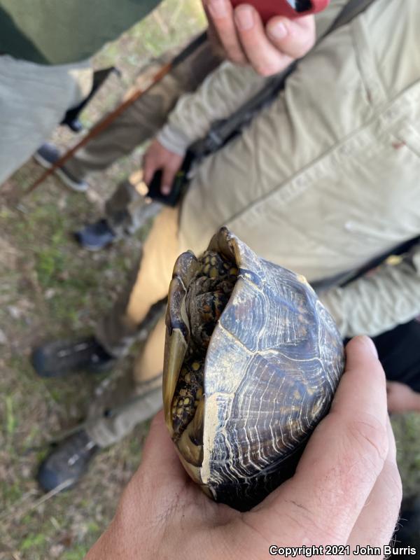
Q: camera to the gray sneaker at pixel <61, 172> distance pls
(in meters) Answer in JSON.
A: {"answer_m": 2.36}
